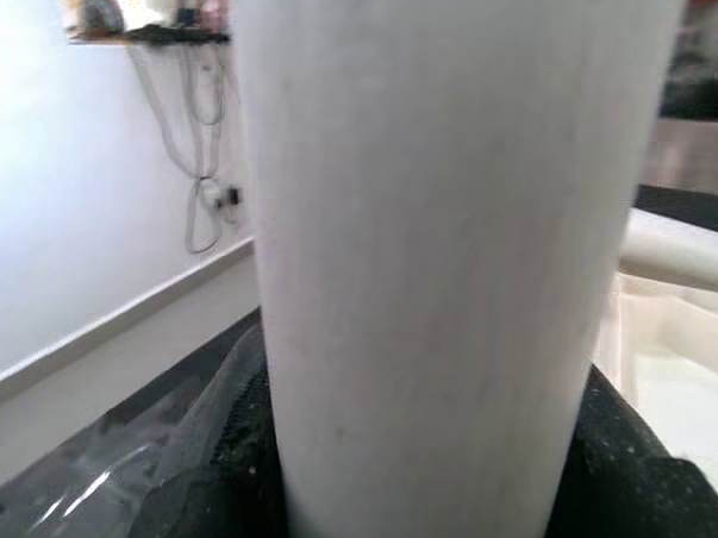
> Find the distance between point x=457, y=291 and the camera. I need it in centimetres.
4.9
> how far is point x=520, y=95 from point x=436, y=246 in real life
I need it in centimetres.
1.6
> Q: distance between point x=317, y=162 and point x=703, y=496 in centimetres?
5.7
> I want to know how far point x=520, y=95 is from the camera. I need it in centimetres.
4.3
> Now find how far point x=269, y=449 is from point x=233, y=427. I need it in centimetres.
0.5
